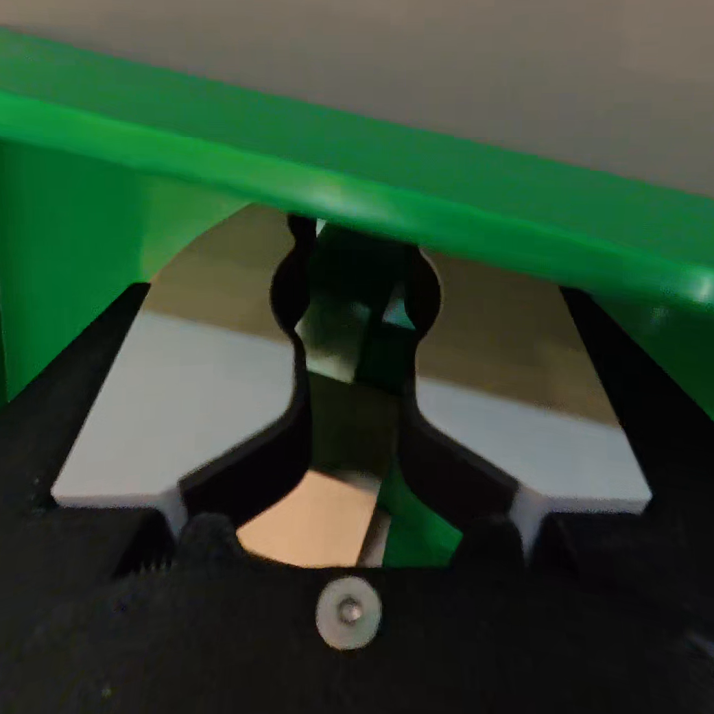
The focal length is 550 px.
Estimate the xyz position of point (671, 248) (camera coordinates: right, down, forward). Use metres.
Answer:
(0.028, -0.010, 0.049)

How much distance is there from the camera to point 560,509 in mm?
67

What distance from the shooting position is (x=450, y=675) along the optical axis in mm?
53

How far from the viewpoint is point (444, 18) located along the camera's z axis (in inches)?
4.78

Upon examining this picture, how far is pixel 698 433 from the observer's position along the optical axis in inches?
2.89

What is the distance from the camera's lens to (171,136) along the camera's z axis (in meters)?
0.049

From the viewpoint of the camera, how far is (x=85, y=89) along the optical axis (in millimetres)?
64

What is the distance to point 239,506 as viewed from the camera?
7.7 cm

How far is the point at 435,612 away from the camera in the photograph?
0.184 feet

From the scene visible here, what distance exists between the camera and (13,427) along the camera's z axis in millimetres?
75
